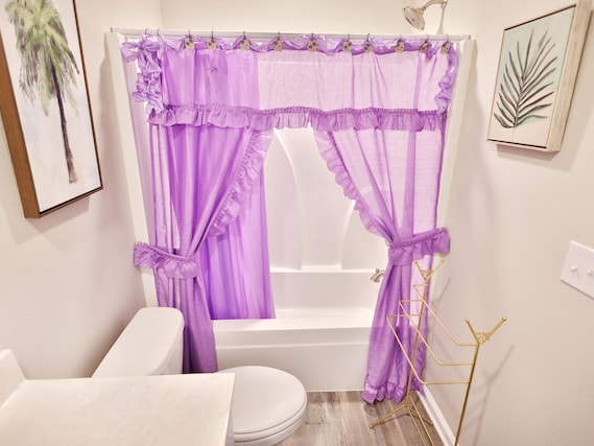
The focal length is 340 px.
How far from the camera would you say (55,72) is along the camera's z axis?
1.01 metres

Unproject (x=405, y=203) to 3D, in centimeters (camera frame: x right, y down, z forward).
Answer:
(53, -10, 166)

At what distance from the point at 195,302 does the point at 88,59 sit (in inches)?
45.0

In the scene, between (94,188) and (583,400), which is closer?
(583,400)

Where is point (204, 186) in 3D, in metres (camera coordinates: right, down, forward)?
(-0.44, -0.17, 1.59)

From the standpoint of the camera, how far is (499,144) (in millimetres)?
1296

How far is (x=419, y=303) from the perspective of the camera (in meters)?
1.86

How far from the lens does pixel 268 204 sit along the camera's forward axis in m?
2.51

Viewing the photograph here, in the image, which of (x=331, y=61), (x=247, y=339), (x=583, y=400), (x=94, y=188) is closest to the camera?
(x=583, y=400)

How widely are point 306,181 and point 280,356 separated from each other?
1218mm

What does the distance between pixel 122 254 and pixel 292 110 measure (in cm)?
98

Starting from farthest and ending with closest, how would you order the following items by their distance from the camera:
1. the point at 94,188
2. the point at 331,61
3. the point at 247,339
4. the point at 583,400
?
the point at 247,339
the point at 331,61
the point at 94,188
the point at 583,400

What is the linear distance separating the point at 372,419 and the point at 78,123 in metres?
1.96

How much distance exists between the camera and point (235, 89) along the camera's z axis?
1462 millimetres

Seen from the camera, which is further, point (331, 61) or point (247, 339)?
point (247, 339)

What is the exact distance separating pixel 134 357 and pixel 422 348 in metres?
1.49

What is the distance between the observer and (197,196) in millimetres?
1602

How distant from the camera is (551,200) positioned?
106 centimetres

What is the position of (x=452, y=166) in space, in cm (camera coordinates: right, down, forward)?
(73, -27, 162)

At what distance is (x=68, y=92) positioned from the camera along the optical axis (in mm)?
1077

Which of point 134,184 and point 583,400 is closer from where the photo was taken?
point 583,400

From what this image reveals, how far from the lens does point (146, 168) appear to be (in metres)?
1.60

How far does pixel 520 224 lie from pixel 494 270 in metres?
0.23
